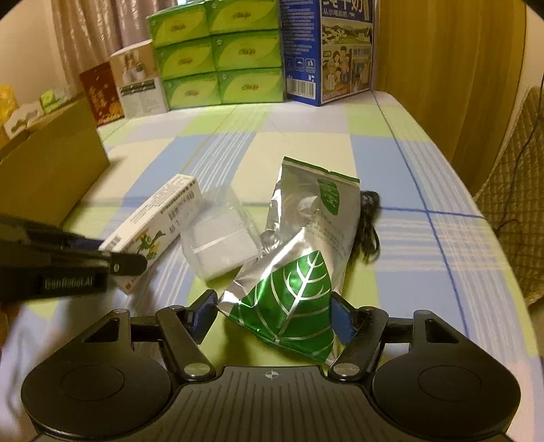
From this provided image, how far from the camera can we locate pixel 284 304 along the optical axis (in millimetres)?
129

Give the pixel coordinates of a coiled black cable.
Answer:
[369,227]

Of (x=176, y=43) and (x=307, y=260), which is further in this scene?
(x=176, y=43)

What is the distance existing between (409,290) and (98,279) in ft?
0.719

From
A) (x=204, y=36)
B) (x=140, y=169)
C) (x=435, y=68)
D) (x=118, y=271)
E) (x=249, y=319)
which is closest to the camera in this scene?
(x=249, y=319)

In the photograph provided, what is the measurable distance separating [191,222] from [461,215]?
0.970 feet

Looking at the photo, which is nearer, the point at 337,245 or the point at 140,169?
the point at 337,245

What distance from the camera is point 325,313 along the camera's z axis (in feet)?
0.415

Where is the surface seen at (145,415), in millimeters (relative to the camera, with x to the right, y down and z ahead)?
(-26, 38, 38)

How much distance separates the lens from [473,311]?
0.155 metres

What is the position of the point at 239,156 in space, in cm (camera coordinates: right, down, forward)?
(-4.2, -10.5, 33.1)

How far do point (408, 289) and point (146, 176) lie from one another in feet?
1.125

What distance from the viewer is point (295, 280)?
0.437ft

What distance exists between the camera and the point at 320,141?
34.8 cm

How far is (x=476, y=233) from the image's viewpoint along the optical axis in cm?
21.2

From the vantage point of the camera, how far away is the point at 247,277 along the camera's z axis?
0.454ft

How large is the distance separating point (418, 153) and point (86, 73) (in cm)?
72.8

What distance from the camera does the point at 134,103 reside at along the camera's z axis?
1.603 ft
